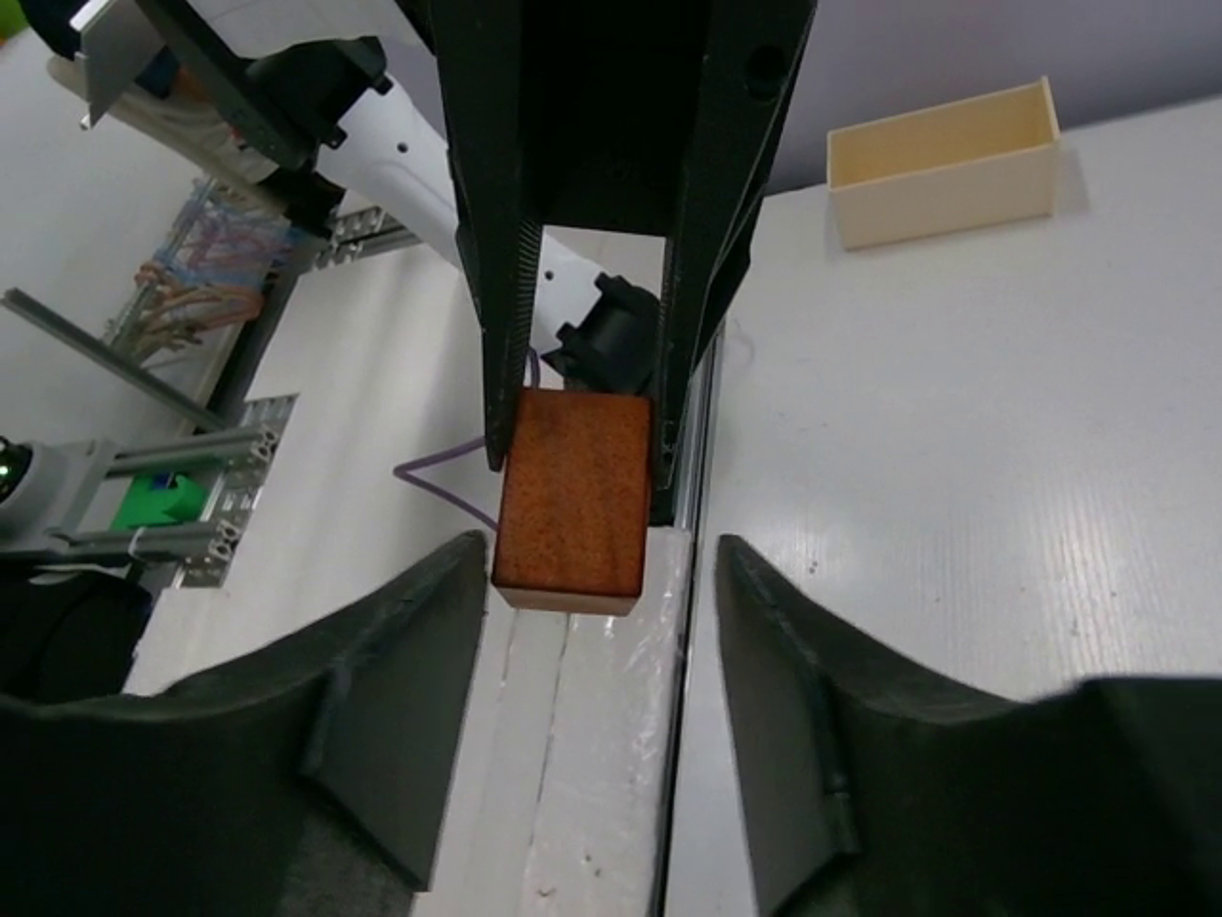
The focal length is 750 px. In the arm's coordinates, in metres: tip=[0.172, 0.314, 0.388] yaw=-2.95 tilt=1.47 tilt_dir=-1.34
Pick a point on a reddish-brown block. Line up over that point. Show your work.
Reddish-brown block: pixel (575, 501)
Spot straight below the gripper: (599, 547)
Offset right in the picture ≈ -0.003 m
Offset up in the picture ≈ 0.007 m
Picture right, in the arm's axes = (cos(yaw), sin(yaw)) = (cos(-2.95), sin(-2.95)) = (-0.982, -0.190)
Picture up, in the arm's axes = (-sin(yaw), cos(yaw)) = (0.190, -0.982)
Move = offset right × picture right + offset up × picture up = -0.003 × (-0.982, -0.190) + 0.007 × (0.190, -0.982) = (0.004, -0.006) m
Goal = tip + move = (0.172, 0.314) + (0.004, -0.006) = (0.176, 0.308) m
Length of the move = √(0.004² + (-0.006)²) = 0.007 m
Lined up before the move (within 0.02 m)? 0.007 < 0.02, so yes
